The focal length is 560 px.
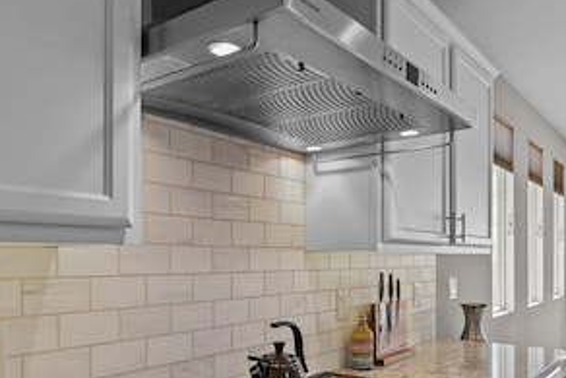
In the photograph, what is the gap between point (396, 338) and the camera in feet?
7.33

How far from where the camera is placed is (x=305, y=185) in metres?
1.95

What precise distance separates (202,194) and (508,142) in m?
3.38

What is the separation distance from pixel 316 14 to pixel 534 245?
14.9ft

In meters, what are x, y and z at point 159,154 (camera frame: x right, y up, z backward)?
(-0.31, 0.08, -1.44)

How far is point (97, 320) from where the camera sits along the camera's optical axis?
4.12ft

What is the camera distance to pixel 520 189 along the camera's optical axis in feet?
14.8

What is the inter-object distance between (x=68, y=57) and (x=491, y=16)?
276cm

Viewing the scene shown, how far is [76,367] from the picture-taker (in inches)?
47.5

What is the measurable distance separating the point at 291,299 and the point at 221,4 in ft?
3.61

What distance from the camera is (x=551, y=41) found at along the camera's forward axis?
3.51 m

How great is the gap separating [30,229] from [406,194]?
1358 millimetres

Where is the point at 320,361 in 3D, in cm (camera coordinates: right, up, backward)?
(14, -63, -196)

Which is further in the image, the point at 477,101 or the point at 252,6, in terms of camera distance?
the point at 477,101

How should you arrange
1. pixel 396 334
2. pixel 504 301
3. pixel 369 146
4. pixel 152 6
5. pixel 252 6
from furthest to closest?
pixel 504 301, pixel 396 334, pixel 369 146, pixel 152 6, pixel 252 6

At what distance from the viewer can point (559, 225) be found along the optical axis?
5.85 meters

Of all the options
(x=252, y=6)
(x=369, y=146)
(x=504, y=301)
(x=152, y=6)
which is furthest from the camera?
(x=504, y=301)

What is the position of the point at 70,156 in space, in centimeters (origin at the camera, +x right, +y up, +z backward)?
(-32, 4, -88)

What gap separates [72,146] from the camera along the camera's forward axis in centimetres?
89

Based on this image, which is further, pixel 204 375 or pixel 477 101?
pixel 477 101

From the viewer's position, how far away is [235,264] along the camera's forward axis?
1.65m

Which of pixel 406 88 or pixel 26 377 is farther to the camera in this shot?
pixel 406 88

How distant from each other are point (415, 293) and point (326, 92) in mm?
1606
